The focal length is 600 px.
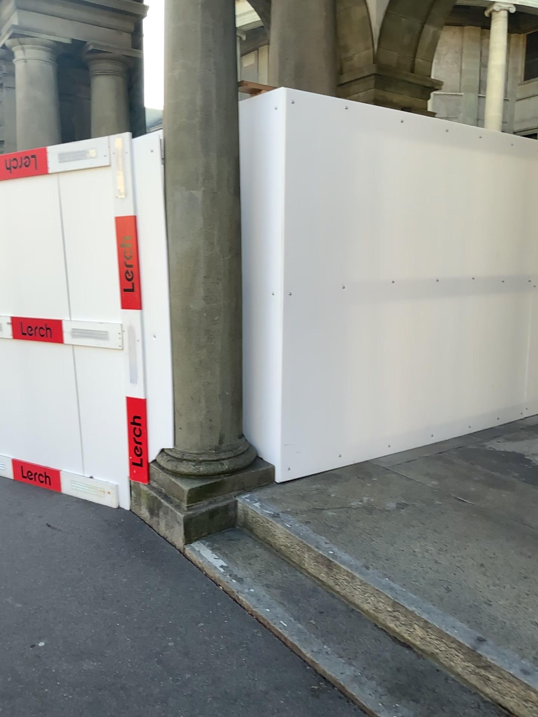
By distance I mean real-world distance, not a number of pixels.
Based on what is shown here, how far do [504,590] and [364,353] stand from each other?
1.58 metres

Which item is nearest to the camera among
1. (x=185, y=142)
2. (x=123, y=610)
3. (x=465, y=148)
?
(x=123, y=610)

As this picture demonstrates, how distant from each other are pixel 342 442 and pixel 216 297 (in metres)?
1.18

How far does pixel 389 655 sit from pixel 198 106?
255 cm

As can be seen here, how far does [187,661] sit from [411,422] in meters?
2.24

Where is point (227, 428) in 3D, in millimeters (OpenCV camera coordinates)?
(-226, 430, 3283)

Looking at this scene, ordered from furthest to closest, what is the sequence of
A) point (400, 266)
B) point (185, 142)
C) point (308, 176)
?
point (400, 266), point (308, 176), point (185, 142)

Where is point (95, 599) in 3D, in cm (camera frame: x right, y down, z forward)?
(-76, 110, 263)

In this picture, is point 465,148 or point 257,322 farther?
point 465,148

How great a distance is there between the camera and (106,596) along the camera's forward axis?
265 centimetres

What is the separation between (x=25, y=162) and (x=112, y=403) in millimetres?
1566

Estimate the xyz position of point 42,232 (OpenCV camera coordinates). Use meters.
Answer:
(-1.38, -0.72, 3.64)

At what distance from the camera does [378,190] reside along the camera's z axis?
3.44m

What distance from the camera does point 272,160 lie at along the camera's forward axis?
10.2 feet

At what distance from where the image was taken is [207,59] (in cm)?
288

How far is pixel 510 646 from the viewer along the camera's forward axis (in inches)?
78.5

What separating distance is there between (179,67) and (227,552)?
239 cm

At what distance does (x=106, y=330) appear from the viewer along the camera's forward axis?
344 cm

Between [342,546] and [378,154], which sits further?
[378,154]

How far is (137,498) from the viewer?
3463 mm

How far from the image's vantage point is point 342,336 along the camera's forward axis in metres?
3.42

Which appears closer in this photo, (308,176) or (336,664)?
(336,664)

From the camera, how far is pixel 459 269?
158 inches
